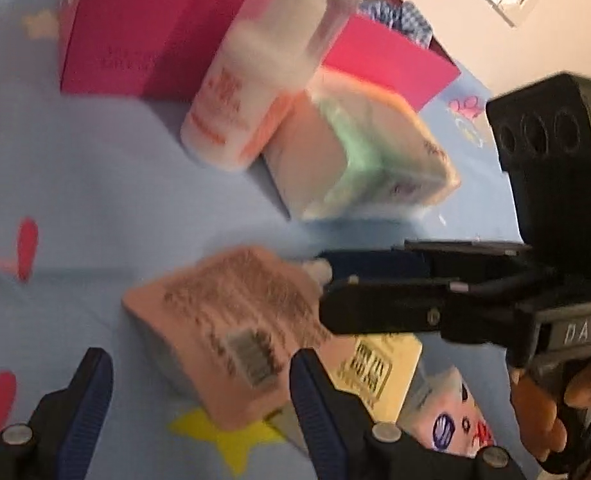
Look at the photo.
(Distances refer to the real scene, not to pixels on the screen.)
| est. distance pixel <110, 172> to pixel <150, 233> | 4cm |
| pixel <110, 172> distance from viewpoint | 16cm |
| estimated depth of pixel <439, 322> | 13cm |
